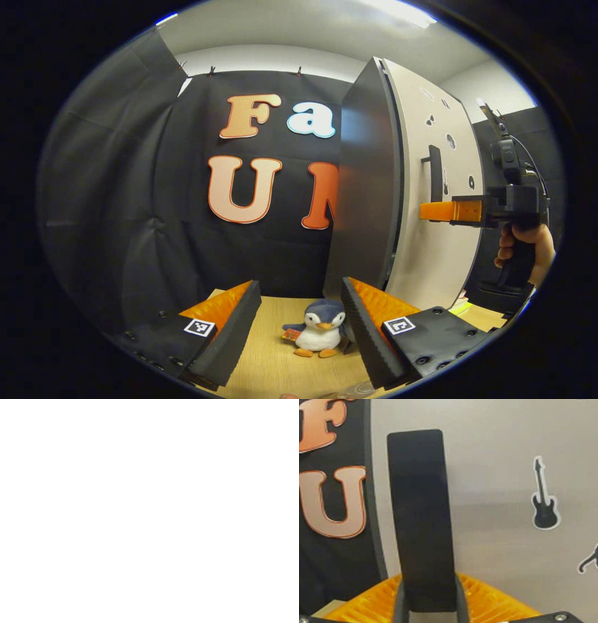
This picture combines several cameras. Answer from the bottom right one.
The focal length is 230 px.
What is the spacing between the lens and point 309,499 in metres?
0.738

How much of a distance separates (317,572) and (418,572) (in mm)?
819

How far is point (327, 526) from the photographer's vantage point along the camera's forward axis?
0.772 meters

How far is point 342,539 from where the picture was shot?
793 millimetres

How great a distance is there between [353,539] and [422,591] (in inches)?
29.95

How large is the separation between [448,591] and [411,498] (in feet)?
0.219

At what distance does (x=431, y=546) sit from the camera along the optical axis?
0.406 ft

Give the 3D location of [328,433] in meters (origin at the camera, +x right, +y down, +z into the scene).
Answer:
(-0.458, -0.330, 0.732)

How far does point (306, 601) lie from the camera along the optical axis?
2.437ft

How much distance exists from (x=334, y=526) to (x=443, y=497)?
2.593 feet

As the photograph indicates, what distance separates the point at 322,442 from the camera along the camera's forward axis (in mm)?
730

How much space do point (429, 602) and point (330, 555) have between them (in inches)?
31.93

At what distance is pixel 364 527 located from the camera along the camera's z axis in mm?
806

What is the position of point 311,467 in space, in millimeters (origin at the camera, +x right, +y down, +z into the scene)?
(-519, -177, 733)

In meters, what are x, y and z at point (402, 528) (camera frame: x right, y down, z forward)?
(-0.025, 0.011, 0.121)

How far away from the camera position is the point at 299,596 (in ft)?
2.401

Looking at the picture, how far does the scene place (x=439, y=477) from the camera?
11.7 centimetres
